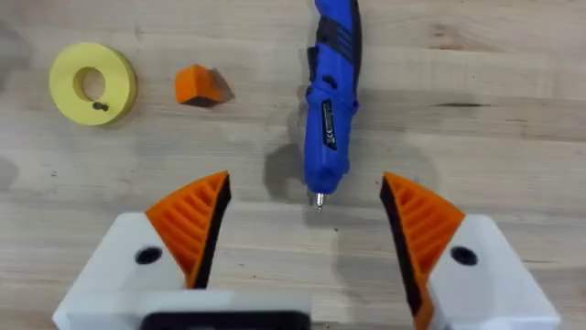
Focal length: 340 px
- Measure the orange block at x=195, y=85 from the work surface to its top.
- 8.6 cm.
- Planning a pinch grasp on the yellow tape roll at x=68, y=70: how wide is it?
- 9.3 cm.
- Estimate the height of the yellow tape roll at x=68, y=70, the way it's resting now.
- 2.0 cm.
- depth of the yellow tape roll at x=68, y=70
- 36.2 cm.
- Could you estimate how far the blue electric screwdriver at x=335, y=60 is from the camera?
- 33.0 cm.
